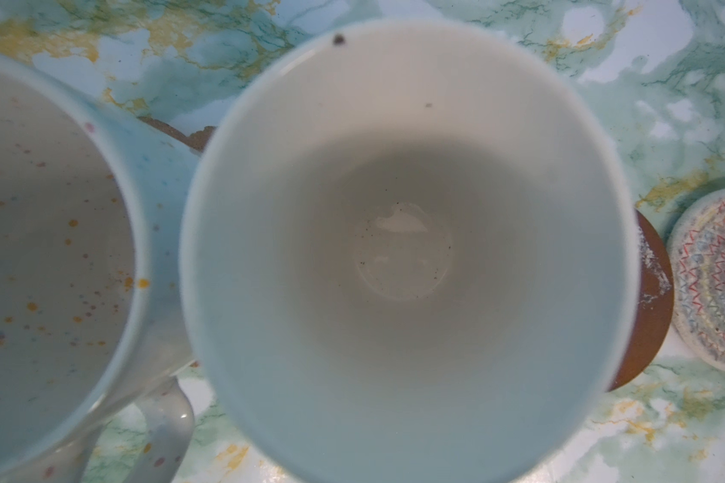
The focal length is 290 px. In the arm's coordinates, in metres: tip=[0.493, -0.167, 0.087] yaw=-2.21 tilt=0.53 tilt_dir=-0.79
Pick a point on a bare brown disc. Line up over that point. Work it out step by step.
Bare brown disc: at (655, 307)
Where the gripper would land: (386, 341)
Offset right in the image ≈ 0.154 m
Offset up in the image ≈ 0.017 m
Image right, in the arm's axes = (cos(yaw), sin(yaw)) = (cos(-2.21), sin(-2.21)) = (-0.597, -0.803)
Image up, in the arm's axes = (-sin(yaw), cos(yaw)) = (0.803, -0.597)
Move = offset right × image right + offset up × image up = 0.154 × (-0.597, -0.803) + 0.017 × (0.803, -0.597) = (-0.078, -0.134) m
Goal = tip + move = (0.493, -0.167) + (-0.078, -0.134) = (0.415, -0.301) m
Distance to move = √((-0.078)² + (-0.134)²) = 0.155 m
Lined up to begin with (within 0.02 m)? 0.155 ≥ 0.02, so no
